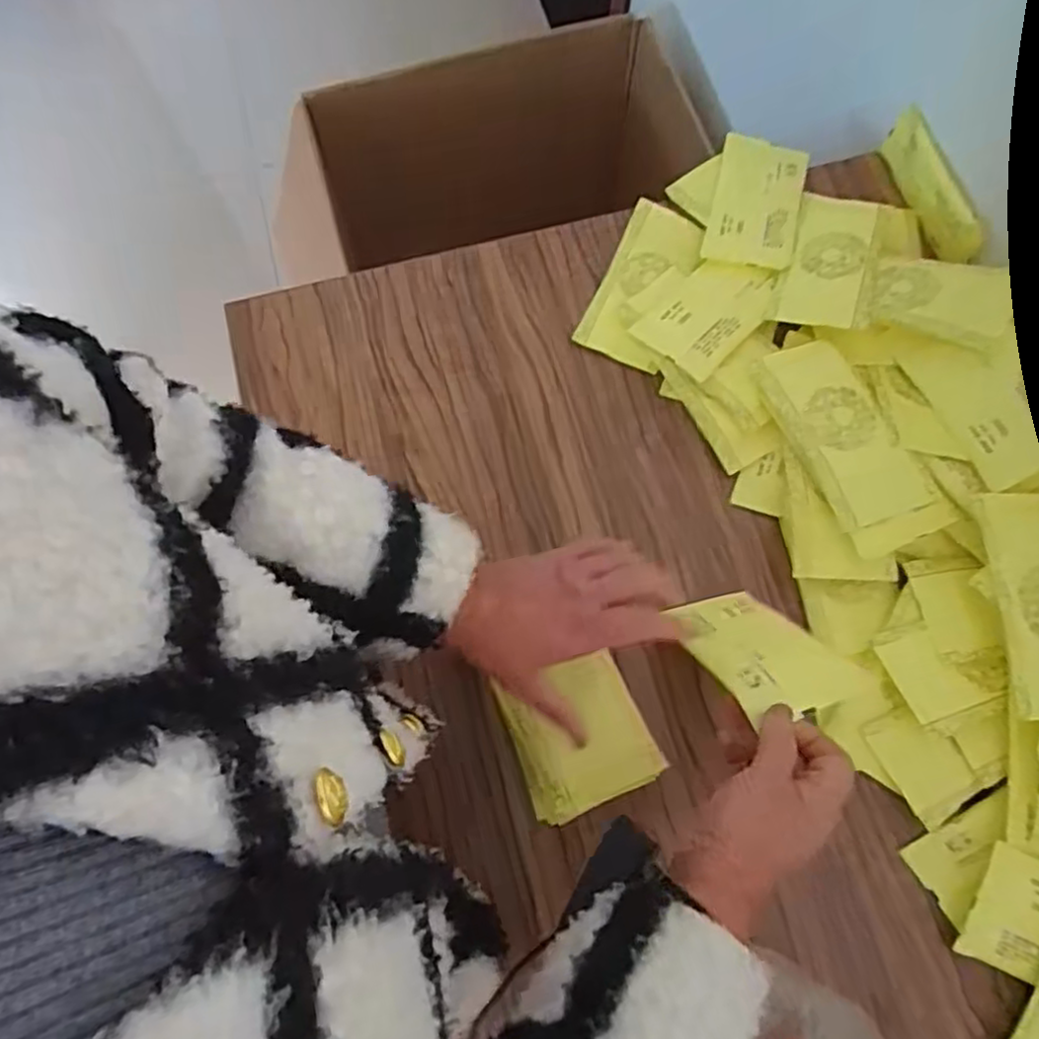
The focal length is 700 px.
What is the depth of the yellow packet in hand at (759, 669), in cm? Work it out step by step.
Endpoints: (672, 611), (872, 683)
Real size ≈ 15.6 cm
Size in pixels = √((872 − 672)² + (683 − 611)²) = 213 px
Distance from the camera = focal length × real size / size in pixels = 700 × 15.6 / 213 = 51.3 cm
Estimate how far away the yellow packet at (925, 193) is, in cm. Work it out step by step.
Endpoints: (898, 117), (976, 261)
Real size ≈ 16.7 cm
Size in pixels = √((976 − 898)² + (261 − 117)²) = 164 px
Distance from the camera = focal length × real size / size in pixels = 700 × 16.7 / 164 = 71.3 cm
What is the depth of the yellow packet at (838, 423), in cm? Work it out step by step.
Endpoints: (787, 348), (898, 517)
Real size ≈ 17.6 cm
Size in pixels = √((898 − 787)² + (517 − 348)²) = 202 px
Distance from the camera = focal length × real size / size in pixels = 700 × 17.6 / 202 = 61.0 cm
